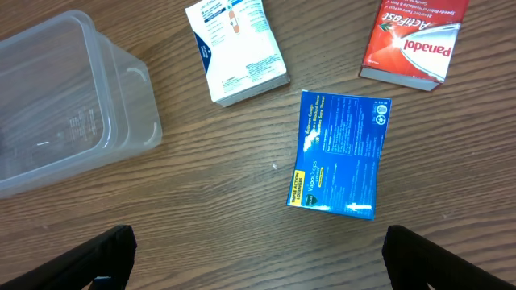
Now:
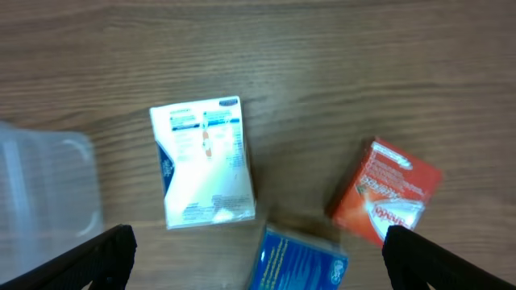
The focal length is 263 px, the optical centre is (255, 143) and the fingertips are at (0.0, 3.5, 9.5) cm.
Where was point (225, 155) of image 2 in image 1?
[250, 25]
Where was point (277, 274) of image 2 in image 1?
[320, 128]
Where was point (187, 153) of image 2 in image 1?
[219, 36]
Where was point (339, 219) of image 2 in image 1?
[371, 62]
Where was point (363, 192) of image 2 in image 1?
[389, 29]
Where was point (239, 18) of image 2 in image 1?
out of view
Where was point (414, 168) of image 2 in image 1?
out of view
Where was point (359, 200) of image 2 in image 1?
[388, 39]
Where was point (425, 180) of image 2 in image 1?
[452, 1]
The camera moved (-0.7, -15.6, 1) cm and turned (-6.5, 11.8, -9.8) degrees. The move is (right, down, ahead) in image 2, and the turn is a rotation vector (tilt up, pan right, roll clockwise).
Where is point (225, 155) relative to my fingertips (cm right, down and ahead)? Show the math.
Match in image 1: (250, 25)
Lens distortion: small
Corrected for the turn = (250, 25) rotated by (6.5, -11.8, 9.8) degrees = (218, -19)
Parallax in y = -19 − 155 = -174 px
Pixels from centre = -19 − 143 = -162 px
Depth = (focal length × move down − pixels from centre × move ahead) ÷ parallax = (263 × (-15.6) − (-162) × 1) ÷ (-174) = (-4102.8 − (-162)) ÷ (-174) = -3940.8 ÷ (-174) = 22.6 cm
Right of the camera = (x − centre x) × depth ÷ focal length = (225 − 255) × 22.6 ÷ 263 = -2.6 cm
Down from the camera = (y − centre y) × depth ÷ focal length = (155 − 143) × 22.6 ÷ 263 = 1.0 cm
Offset = (right, down, depth) − fingertips = (-2.6, 1.0, 22.6) − (0.0, 3.5, 9.5) = (-2.6, -2.5, 13.1) cm
Is that point where the fingertips would close? no
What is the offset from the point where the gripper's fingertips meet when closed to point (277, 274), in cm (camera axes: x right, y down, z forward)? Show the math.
Match in image 1: (320, 128)
Lens distortion: small
Corrected for the turn = (320, 128) rotated by (6.5, -11.8, 9.8) degrees = (269, 105)
Parallax in y = 105 − 274 = -169 px
Pixels from centre = 105 − 143 = -38 px
Depth = (focal length × move down − pixels from centre × move ahead) ÷ parallax = (263 × (-15.6) − (-38) × 1) ÷ (-169) = (-4102.8 − (-38)) ÷ (-169) = -4064.8 ÷ (-169) = 24.1 cm
Right of the camera = (x − centre x) × depth ÷ focal length = (277 − 255) × 24.1 ÷ 263 = 2.0 cm
Down from the camera = (y − centre y) × depth ÷ focal length = (274 − 143) × 24.1 ÷ 263 = 12.0 cm
Offset = (right, down, depth) − fingertips = (2.0, 12.0, 24.1) − (0.0, 3.5, 9.5) = (2.0, 8.5, 14.6) cm
Is that point where the fingertips would close? no
